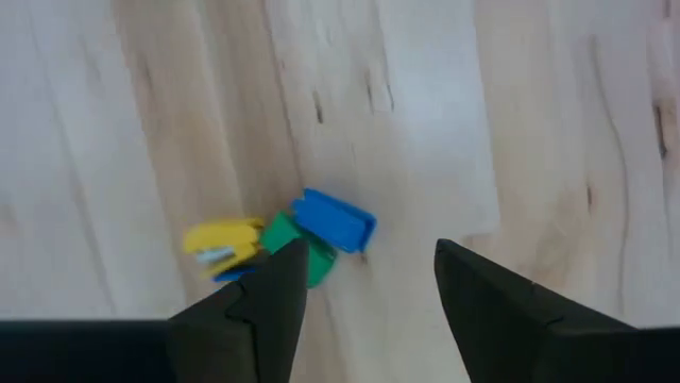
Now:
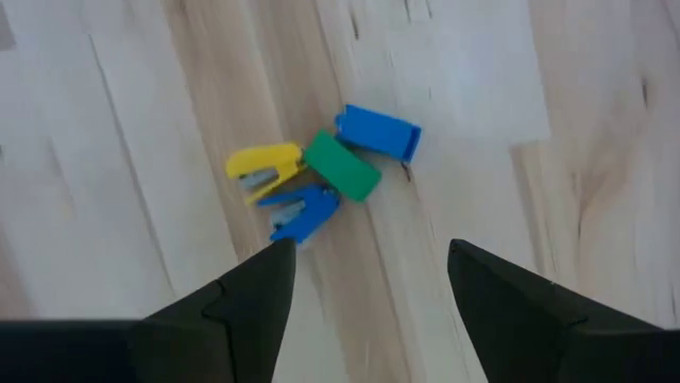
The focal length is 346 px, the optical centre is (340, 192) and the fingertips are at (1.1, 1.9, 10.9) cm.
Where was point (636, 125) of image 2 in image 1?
[581, 227]
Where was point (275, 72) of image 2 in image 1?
[238, 151]
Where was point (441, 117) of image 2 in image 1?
[397, 205]
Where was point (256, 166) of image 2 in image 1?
[213, 242]
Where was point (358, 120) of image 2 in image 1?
[314, 208]
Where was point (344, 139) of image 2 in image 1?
[300, 225]
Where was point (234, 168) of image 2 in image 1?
[192, 243]
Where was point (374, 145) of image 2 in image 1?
[328, 233]
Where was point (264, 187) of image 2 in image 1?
[221, 264]
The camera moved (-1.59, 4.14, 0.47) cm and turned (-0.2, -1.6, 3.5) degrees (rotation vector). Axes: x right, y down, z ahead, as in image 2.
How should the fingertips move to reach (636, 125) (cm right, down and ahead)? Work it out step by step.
In image 1: (581, 227)
Lens distortion: small
Corrected for the turn = (581, 227) rotated by (0.2, 1.6, -3.5) degrees = (597, 211)
Parallax in y = 211 − 125 = 86 px
Pixels from centre = 211 − 192 = 19 px
Depth = (focal length × move down − pixels from centre × move ahead) / parallax = (346 × 4.14 − 19 × 0.47) / 86 = (1432.44 − 8.93) / 86 = 1423.51 / 86 = 16.6 cm
Right of the camera ≈ 14.4 cm
Down from the camera ≈ -3.3 cm
From the fingertips = (right, down, depth) − fingertips = (14.4, -3.3, 16.6) − (1.1, 1.9, 10.9) = (13.3, -5.2, 5.7) cm
Would the fingertips close on that exact spot? no
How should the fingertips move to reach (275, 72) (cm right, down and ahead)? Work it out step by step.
In image 1: (238, 151)
Lens distortion: small
Corrected for the turn = (238, 151) rotated by (0.2, 1.6, -3.5) degrees = (246, 156)
Parallax in y = 156 − 72 = 84 px
Pixels from centre = 156 − 192 = -36 px
Depth = (focal length × move down − pixels from centre × move ahead) / parallax = (346 × 4.14 − (-36) × 0.47) / 84 = (1432.44 − (-16.92)) / 84 = 1449.36 / 84 = 17.3 cm
Right of the camera = (x − centre x) × depth / focal length = (275 − 340) × 17.3 / 346 = -3.2 cm
Down from the camera = (y − centre y) × depth / focal length = (72 − 192) × 17.3 / 346 = -6.0 cm
From the fingertips = (right, down, depth) − fingertips = (-3.2, -6.0, 17.3) − (1.1, 1.9, 10.9) = (-4.3, -7.9, 6.4) cm
Would the fingertips close on that exact spot? no
